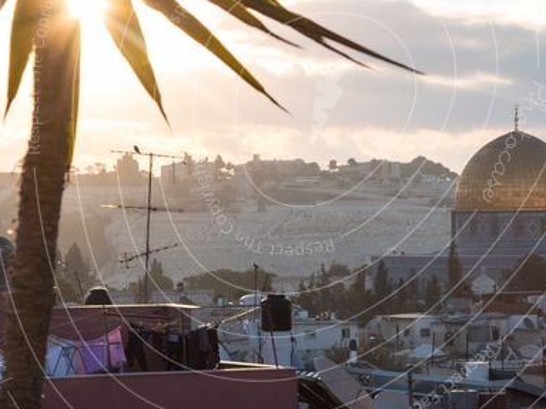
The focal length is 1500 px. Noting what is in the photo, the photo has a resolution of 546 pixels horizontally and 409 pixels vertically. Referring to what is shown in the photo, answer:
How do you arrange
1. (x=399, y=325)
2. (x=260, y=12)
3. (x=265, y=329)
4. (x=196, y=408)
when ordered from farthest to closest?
(x=399, y=325)
(x=265, y=329)
(x=196, y=408)
(x=260, y=12)

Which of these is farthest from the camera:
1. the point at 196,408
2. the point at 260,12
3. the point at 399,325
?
the point at 399,325

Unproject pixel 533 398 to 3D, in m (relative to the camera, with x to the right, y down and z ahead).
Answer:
(4.47, 3.32, 25.77)

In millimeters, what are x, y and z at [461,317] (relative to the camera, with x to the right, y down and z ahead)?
(9667, 5784, 77199)

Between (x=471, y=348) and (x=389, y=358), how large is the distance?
4.90 m

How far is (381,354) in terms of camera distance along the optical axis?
242 ft

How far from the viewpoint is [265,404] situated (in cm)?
2055

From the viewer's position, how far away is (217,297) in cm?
5271

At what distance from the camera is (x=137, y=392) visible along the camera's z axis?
1887 centimetres

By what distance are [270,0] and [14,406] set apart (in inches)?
114

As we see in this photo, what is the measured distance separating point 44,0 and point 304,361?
35167 mm

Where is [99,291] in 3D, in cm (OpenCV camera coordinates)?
(-310, 155, 2705)

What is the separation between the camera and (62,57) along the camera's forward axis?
30.1ft

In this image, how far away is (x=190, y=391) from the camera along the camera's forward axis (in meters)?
19.7

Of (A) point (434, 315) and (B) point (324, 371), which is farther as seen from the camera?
(A) point (434, 315)

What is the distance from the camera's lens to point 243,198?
210 ft

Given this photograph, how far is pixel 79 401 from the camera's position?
18.4 meters

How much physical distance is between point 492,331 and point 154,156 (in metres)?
56.1

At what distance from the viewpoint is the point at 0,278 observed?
85.3 feet

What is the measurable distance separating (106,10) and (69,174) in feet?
3.54

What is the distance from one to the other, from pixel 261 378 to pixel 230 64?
39.3ft

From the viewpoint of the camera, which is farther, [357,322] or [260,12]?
[357,322]
